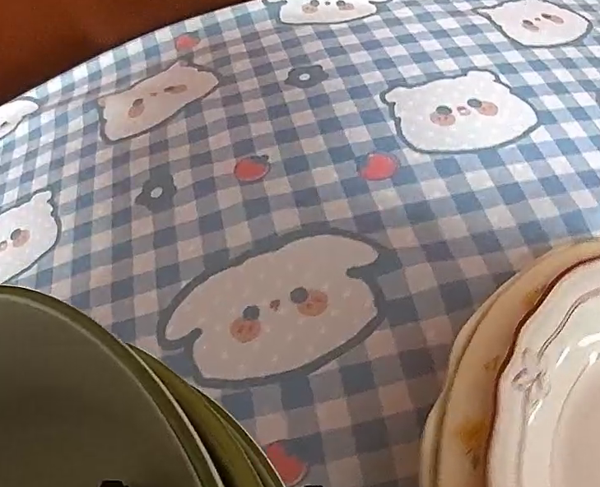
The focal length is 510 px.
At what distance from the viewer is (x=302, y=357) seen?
0.24 m

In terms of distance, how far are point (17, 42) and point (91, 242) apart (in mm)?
267

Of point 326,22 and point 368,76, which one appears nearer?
point 368,76

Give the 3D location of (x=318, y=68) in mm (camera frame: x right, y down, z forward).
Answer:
(18, -138, 381)

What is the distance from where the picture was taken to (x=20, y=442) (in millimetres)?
102

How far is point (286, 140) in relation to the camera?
33.7cm

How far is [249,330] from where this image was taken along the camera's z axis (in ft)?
0.84

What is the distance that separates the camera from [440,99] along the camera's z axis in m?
0.34

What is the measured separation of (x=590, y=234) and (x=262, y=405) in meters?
0.21

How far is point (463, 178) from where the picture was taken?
0.971 ft

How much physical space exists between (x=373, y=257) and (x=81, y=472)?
198 mm

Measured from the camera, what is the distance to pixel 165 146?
358 mm

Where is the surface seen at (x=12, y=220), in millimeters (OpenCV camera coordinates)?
(-218, -27, 349)

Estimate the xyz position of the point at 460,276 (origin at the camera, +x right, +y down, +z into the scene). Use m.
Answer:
(0.084, 0.014, 0.257)

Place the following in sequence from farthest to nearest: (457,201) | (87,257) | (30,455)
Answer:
1. (87,257)
2. (457,201)
3. (30,455)

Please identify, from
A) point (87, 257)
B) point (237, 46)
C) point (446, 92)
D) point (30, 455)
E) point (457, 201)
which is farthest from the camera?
point (237, 46)

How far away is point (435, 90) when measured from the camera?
0.35 meters

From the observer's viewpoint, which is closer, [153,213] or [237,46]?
[153,213]

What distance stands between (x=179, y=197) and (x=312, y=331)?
0.435ft

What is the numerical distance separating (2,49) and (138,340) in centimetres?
35.9

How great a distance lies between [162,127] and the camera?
373mm

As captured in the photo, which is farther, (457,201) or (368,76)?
(368,76)

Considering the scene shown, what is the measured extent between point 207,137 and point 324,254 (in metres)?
0.14
